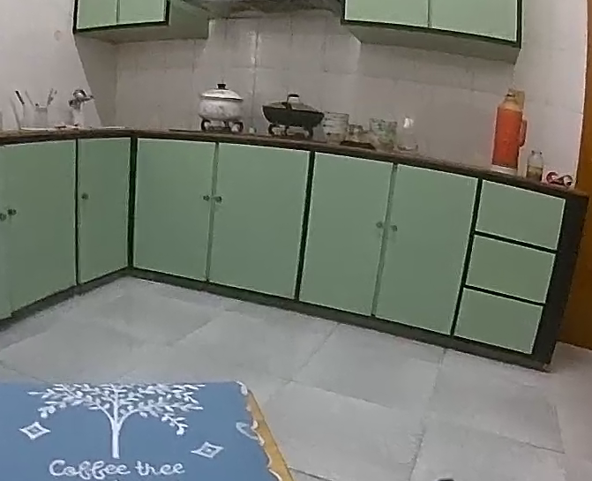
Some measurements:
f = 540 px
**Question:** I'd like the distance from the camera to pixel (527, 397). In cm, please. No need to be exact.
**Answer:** 193 cm.

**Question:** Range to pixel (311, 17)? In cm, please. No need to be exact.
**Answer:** 282 cm.

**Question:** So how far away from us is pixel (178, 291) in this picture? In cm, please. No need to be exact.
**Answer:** 264 cm.

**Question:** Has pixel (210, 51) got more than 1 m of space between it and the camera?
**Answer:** Yes.

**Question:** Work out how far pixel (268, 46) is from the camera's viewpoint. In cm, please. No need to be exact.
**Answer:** 292 cm.

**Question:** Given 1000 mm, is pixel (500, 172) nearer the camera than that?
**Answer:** No.

